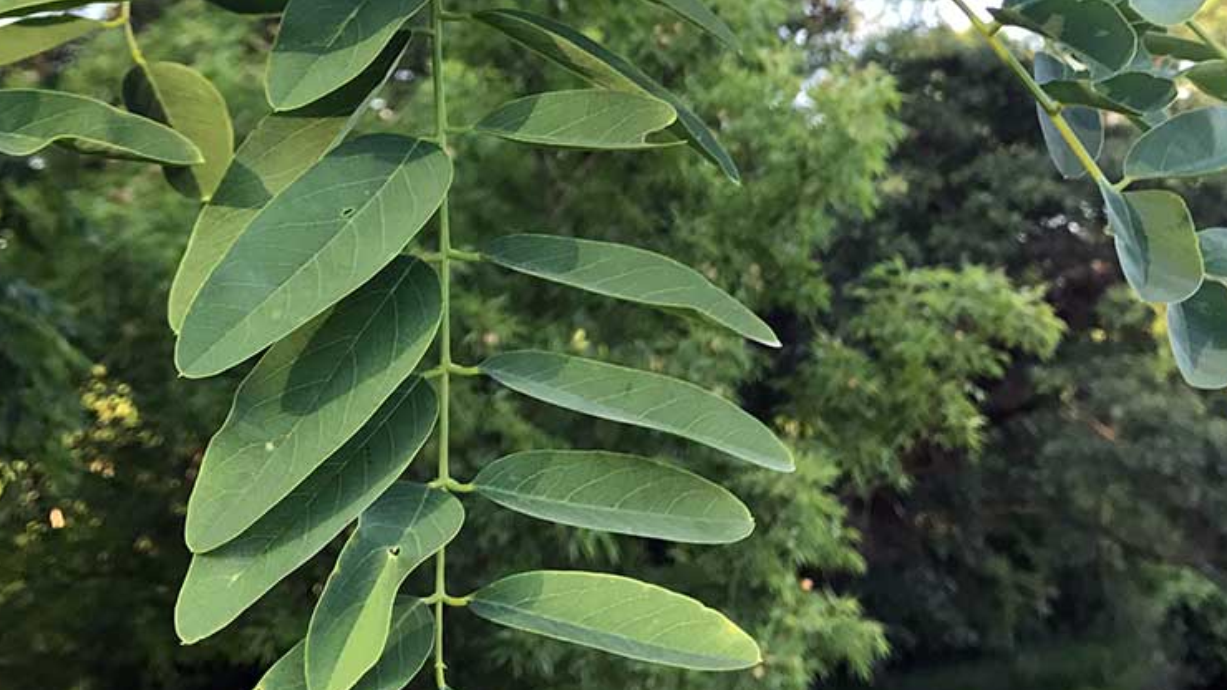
Q: Roughly how long would you say the pale green leaf underside seen at x=639, y=402 is?
A: 4.2 cm
